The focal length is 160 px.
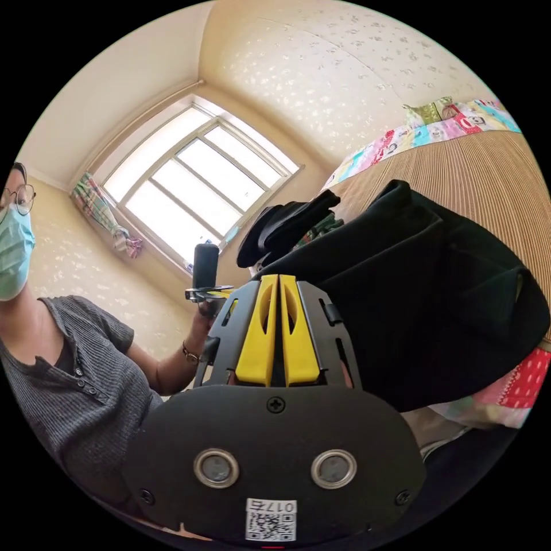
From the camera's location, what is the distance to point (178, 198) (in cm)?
182.1

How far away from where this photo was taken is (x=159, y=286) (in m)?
1.700

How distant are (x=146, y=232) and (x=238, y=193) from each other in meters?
1.397

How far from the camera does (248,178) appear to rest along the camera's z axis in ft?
6.863

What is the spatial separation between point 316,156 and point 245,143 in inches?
45.10

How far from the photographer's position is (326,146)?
1.729 m

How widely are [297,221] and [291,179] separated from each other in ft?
6.056

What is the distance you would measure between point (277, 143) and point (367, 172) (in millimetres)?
1800

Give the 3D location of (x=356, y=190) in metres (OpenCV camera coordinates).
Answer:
(0.498, -0.556, 0.818)

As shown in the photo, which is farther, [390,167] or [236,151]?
[236,151]

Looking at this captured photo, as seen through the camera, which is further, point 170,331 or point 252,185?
point 252,185

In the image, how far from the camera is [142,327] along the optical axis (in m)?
0.941

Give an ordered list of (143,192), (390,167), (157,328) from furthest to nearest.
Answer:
1. (143,192)
2. (157,328)
3. (390,167)

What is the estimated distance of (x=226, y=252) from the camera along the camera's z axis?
6.461 ft

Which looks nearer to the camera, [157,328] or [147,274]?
[157,328]

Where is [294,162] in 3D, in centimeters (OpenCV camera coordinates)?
(27.9, -178.6, 200.7)

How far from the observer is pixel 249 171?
6.787ft

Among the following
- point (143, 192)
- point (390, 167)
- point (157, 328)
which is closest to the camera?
point (390, 167)

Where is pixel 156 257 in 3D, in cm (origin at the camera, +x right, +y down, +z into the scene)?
(-149.0, -30.3, 167.4)

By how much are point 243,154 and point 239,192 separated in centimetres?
70.4

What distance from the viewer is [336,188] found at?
1177mm

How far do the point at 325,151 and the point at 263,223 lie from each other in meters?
1.967

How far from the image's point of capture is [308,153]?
201.7cm
